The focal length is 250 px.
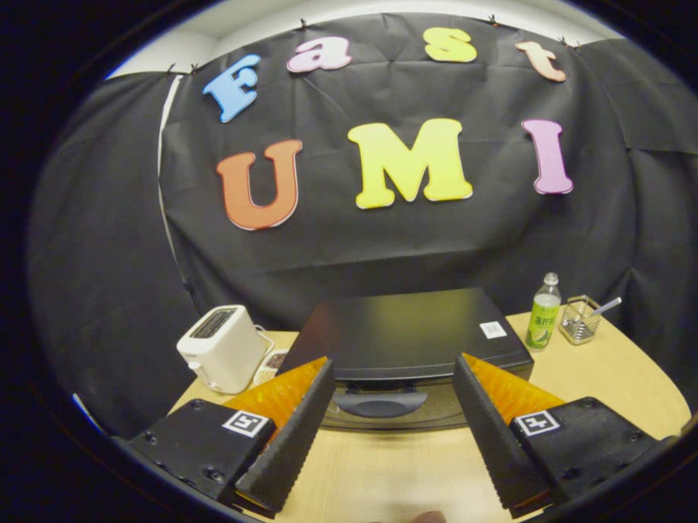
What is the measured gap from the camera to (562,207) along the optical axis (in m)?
0.581

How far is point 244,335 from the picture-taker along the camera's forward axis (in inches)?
20.44

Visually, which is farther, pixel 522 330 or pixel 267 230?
pixel 267 230

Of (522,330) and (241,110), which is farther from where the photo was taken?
(241,110)

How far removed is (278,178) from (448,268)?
2.012 feet

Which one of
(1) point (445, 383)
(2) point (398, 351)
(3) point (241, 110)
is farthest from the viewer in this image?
(3) point (241, 110)

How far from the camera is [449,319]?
32.3 centimetres

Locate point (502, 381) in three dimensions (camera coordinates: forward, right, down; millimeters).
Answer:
(91, 70, 67)

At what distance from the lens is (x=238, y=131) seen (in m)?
0.748

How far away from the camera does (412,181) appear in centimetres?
68.5

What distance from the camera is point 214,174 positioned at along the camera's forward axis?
784mm

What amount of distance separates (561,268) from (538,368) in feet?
1.629

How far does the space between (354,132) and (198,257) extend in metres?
0.736

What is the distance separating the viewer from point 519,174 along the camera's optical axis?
0.598m

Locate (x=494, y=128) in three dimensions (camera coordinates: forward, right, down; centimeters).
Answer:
(60.3, 43.7, -50.3)

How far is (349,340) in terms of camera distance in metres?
0.321

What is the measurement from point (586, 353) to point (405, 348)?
427 mm

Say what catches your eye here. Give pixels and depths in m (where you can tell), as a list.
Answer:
- wooden table (390, 468)
- curved door handle (381, 404): 0.214 m
- white pop-up toaster (222, 346): 0.435 m
- green-labelled bottle (544, 312): 0.351 m
- black toaster oven (400, 334): 0.314 m
- wire basket (580, 321)
